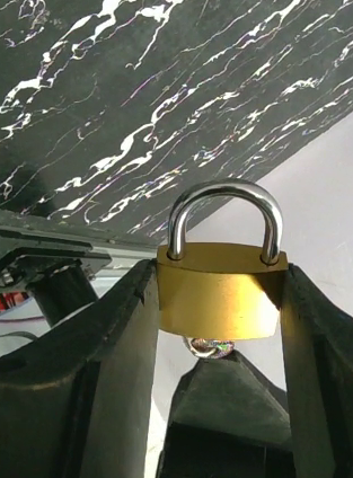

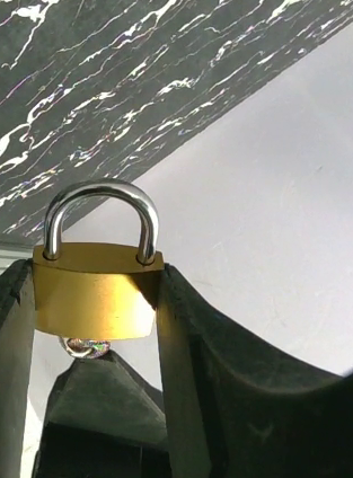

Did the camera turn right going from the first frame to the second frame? yes
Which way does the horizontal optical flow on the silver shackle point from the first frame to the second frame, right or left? left
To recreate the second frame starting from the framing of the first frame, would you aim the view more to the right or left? right
